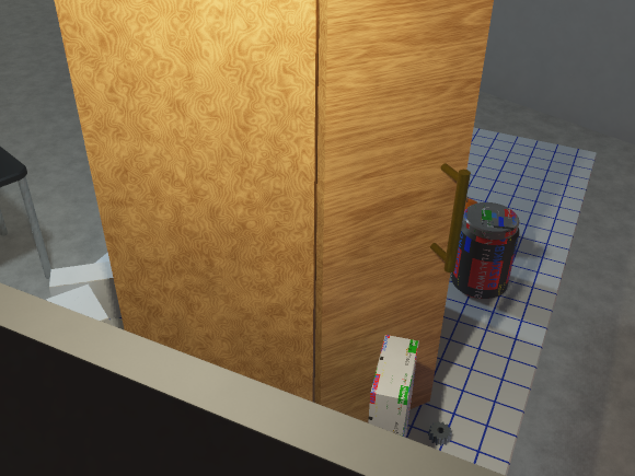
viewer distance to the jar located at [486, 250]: 38.7 inches
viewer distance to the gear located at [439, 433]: 32.5 inches
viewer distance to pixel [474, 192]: 50.8 inches
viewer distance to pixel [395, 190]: 25.4 inches
